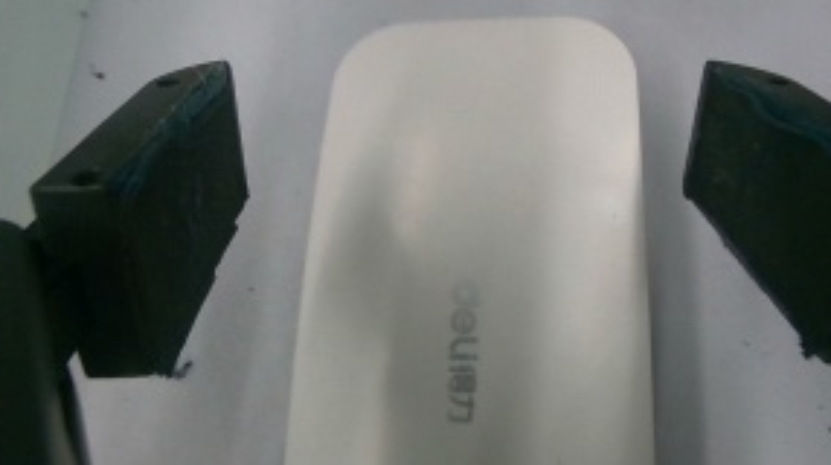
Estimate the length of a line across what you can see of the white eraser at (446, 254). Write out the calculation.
Real size ≈ 6.0 cm
Endpoints: (306, 254), (643, 254)
Size in pixels = 643 - 306 = 337 px
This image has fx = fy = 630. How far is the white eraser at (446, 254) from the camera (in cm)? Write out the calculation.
Depth = focal length × real size / size in pixels = 630 × 6.0 / 337 = 11.2 cm
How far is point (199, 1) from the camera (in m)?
0.172
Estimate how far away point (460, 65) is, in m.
0.125
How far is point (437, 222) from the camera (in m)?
0.111
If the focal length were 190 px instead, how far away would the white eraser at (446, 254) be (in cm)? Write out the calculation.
Depth = focal length × real size / size in pixels = 190 × 6.0 / 337 = 3.4 cm
